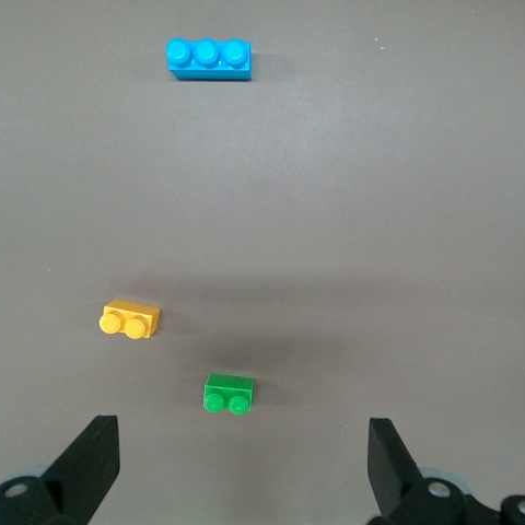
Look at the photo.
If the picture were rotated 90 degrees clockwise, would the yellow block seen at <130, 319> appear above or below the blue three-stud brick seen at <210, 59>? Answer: above
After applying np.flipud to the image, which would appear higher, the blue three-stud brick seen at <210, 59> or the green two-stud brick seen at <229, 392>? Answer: the green two-stud brick
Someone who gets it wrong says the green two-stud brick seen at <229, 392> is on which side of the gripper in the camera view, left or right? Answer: right
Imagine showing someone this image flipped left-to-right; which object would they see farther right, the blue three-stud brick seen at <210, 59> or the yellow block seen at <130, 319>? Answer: the yellow block
